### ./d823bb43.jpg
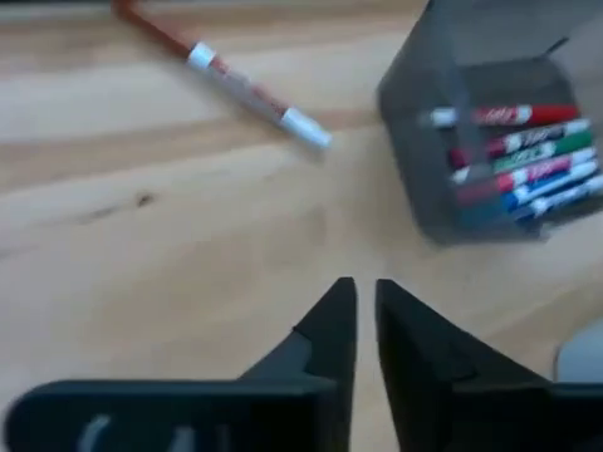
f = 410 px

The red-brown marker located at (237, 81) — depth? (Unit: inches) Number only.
9.1
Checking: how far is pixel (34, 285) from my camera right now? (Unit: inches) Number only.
7.6
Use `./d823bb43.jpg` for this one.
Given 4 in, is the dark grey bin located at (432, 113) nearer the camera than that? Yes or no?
No
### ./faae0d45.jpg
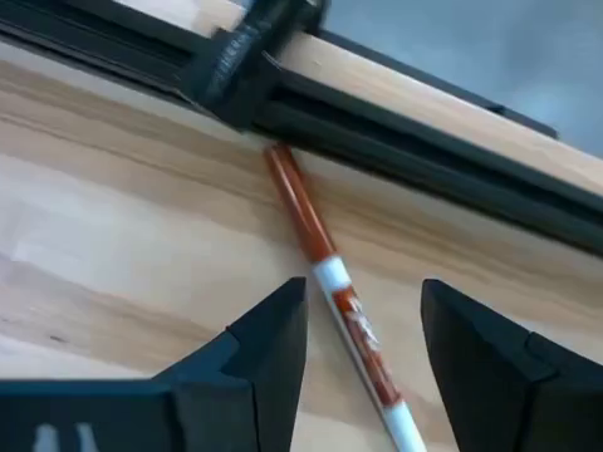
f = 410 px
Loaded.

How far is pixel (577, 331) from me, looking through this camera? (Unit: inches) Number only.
6.5
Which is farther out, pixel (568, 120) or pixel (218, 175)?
pixel (568, 120)
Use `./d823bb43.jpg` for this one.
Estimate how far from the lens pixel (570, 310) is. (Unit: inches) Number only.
10.4
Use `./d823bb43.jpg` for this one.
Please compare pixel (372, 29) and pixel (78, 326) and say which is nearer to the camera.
pixel (78, 326)
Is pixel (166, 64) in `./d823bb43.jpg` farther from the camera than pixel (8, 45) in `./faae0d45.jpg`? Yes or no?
Yes
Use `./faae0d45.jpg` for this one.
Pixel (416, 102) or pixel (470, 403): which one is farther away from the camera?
pixel (416, 102)
